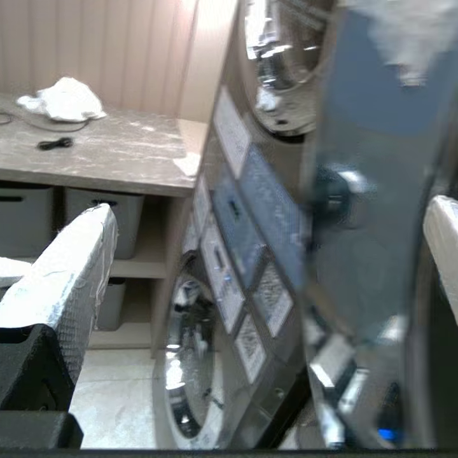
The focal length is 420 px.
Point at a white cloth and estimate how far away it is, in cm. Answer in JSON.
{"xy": [66, 102], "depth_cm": 140.0}
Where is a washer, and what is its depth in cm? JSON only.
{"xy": [230, 380], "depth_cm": 82.7}
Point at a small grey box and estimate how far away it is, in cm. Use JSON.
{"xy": [9, 207], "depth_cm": 125.3}
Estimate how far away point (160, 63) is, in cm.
152.2
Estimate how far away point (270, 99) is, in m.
0.666
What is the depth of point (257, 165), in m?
0.703
